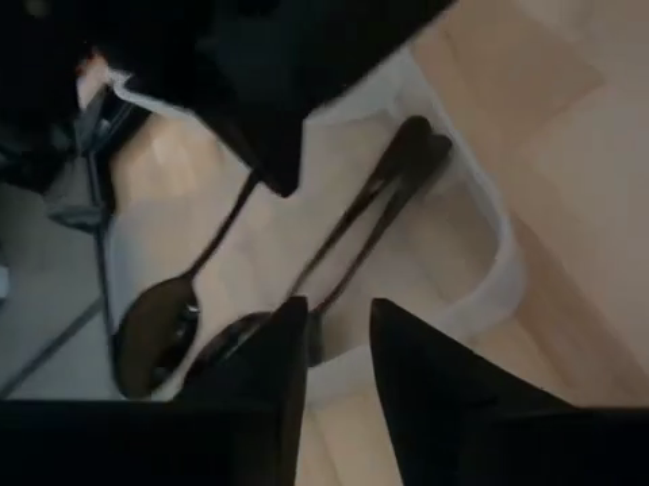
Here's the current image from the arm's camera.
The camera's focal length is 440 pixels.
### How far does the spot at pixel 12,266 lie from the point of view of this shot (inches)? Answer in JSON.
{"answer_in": 97.4}

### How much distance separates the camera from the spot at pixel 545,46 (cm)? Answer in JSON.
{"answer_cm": 21.1}

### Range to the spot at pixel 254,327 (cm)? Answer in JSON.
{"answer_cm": 24.8}

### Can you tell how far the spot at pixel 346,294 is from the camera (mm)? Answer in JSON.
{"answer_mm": 236}

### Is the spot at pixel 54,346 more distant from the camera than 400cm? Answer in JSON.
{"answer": false}

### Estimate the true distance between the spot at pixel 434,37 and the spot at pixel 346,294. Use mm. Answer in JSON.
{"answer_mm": 151}

